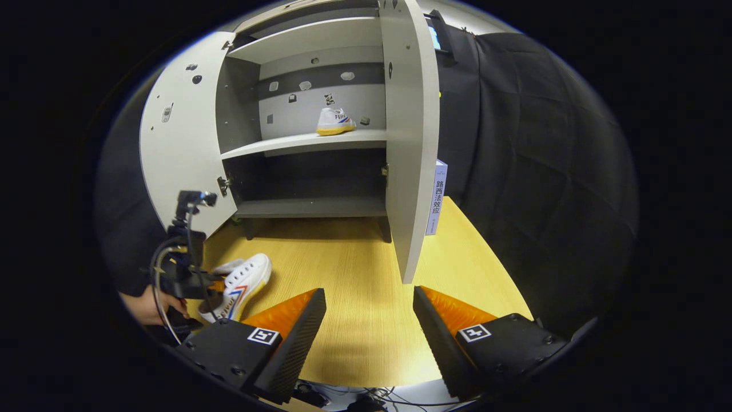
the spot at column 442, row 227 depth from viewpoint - 58.4 cm.
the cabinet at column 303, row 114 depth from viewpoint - 56.9 cm.
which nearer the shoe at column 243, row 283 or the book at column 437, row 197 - The shoe.
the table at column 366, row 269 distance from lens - 43.8 cm.
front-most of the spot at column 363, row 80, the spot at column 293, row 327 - The spot at column 293, row 327.
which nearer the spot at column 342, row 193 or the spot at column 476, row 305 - The spot at column 476, row 305.
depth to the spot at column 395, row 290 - 37.3 cm.
